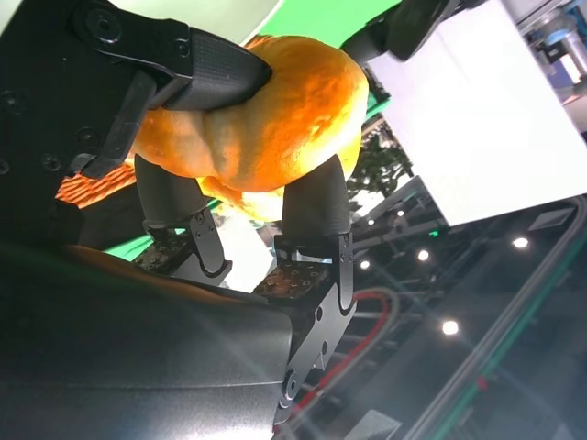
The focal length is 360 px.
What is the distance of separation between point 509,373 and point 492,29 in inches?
97.90

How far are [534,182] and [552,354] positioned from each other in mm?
1489

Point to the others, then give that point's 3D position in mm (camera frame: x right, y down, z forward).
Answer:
(290, 115), at (-2, -27, 91)

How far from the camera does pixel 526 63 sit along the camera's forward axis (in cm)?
179.0

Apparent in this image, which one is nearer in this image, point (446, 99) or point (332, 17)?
point (332, 17)

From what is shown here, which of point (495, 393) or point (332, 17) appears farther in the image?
point (495, 393)

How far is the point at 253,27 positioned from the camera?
269mm

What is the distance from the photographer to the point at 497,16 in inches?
69.45

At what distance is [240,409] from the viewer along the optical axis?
0.070m

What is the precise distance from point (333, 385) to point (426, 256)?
2270mm

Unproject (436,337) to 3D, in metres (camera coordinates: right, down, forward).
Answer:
(1.423, 1.232, 3.673)

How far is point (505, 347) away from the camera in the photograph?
3007 mm

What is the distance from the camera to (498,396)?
266.0cm

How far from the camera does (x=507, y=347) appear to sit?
2993 millimetres

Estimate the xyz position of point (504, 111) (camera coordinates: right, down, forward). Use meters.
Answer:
(1.156, -0.607, 1.979)

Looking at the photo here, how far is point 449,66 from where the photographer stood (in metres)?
2.049

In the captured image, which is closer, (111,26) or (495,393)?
(111,26)

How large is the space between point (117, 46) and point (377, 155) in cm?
405.6
